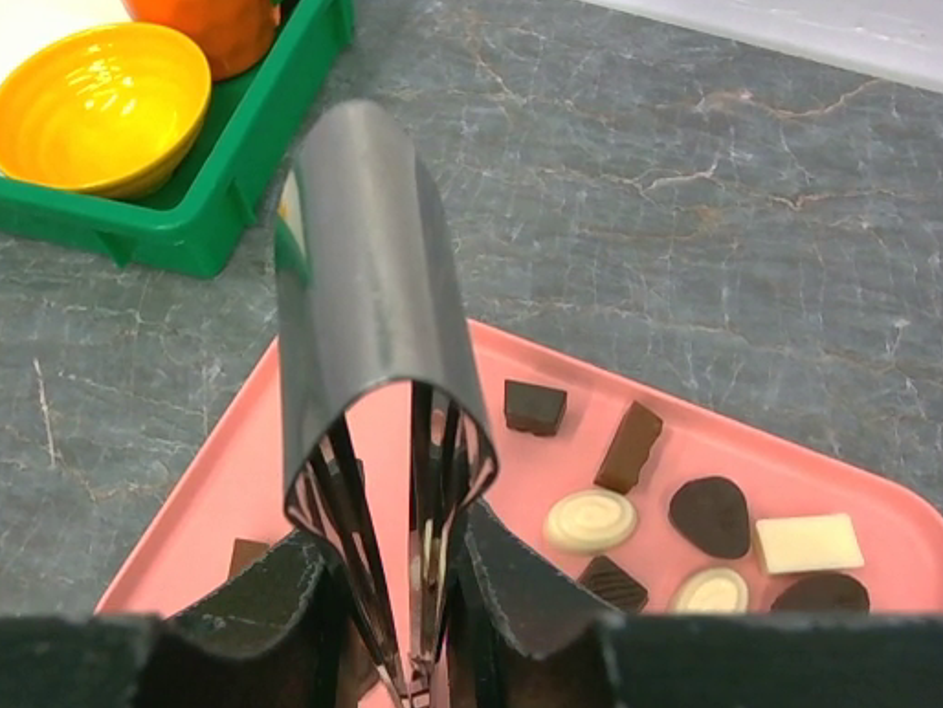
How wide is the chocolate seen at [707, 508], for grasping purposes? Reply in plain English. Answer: Something like 1.2 inches.
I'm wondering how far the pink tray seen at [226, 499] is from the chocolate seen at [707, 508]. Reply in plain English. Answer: They're about 8.1 inches apart.
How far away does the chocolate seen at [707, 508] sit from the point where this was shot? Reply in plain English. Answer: That's 11.3 inches.
